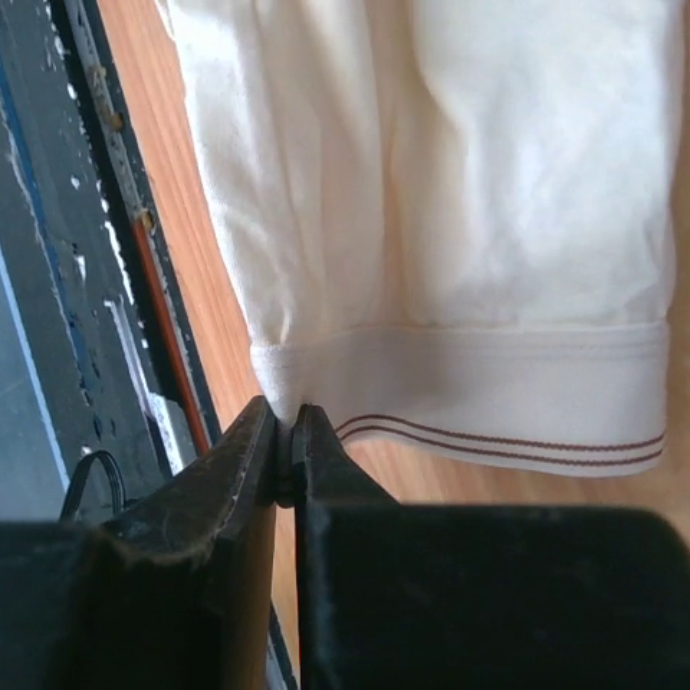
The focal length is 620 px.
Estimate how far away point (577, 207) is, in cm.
14.8
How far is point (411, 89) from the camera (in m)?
0.165
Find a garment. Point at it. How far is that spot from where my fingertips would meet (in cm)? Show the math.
Where the fingertips would meet: pixel (288, 416), depth ≈ 14.9 cm
Garment: pixel (434, 137), depth ≈ 16.5 cm
Ahead = object depth − fingertip depth = 16.5 − 14.9 = 1.6 cm
Right of the fingertips ≈ 3.9 cm
Down from the fingertips ≈ -7.3 cm
Total distance = √(ahead² + right² + down²) = √(1.6² + 3.9² + (-7.3)²) = 8.4 cm
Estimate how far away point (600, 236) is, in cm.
14.6
